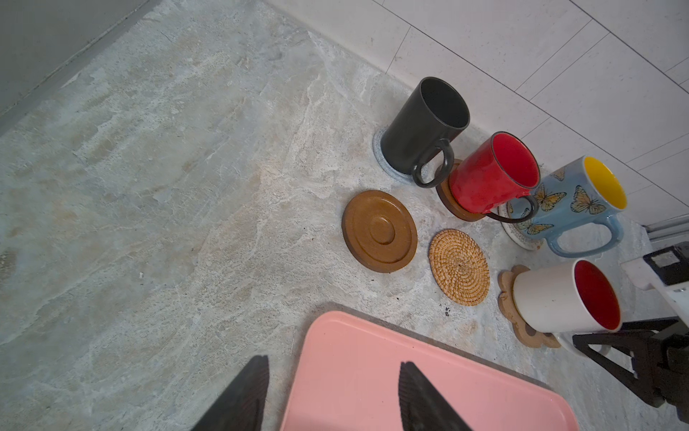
Operator: How far away along the pointing direction is the white mug at (565, 298) from the gripper fingertips?
Robot: Approximately 16.8 cm.
Operator: The grey-blue coaster at (405, 178) sits on which side of the fingers, left or right?
Robot: Right.
Operator: Along the approach direction, how far must the gripper still advance to reach the grey-blue coaster at (405, 178)?
Robot: Roughly 31.6 cm ahead of the tips.
Operator: Along the approach direction, how far must the gripper still advance to reach the light blue cup at (580, 195)?
Robot: 25.7 cm along the approach axis.
Operator: Sideways adjustment for the brown disc at (379, 228)?
Robot: Roughly 6.6 cm to the right.
Operator: Does the end effector have to travel left to line up with the white mug at (565, 298)?
Robot: No
Operator: Does the TCP fall short of the brown disc at (379, 228) after 50 cm along its heading?
Robot: No
Operator: By how much, and which way, is the light blue cup at (580, 195) off to the side of the gripper?
Robot: My estimate is 35.0 cm to the right.
